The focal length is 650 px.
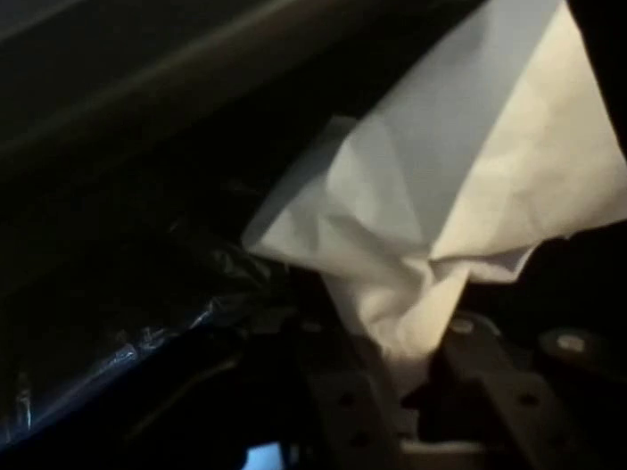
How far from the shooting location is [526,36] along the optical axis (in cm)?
11.0

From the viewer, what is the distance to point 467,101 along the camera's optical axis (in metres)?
0.115

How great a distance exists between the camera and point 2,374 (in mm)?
446

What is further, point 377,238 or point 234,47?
point 377,238

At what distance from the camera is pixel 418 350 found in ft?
0.437

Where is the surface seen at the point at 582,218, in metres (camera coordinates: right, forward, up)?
(0.052, 0.136, 0.004)

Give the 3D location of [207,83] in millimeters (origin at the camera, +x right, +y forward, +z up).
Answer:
(-15, 90, 21)

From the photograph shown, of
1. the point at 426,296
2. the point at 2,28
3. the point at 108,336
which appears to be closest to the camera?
the point at 2,28

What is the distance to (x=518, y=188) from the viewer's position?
0.126 m

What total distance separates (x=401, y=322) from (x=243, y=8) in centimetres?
7.1

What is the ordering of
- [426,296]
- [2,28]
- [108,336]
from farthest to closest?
[108,336] > [426,296] > [2,28]

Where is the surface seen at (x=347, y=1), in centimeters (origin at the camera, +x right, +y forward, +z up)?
(0.5, 9.3, 3.3)

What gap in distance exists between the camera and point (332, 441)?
9.0 centimetres

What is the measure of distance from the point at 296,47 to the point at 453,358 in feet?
0.209

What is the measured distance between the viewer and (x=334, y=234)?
123mm

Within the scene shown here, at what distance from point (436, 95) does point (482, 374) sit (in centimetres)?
4.7

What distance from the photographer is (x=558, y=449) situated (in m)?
0.093

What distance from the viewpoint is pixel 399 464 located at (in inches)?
3.44

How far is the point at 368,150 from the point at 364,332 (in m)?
0.037

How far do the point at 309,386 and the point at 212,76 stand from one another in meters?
0.049

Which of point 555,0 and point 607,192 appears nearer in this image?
point 555,0

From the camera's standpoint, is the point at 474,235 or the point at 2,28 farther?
the point at 474,235
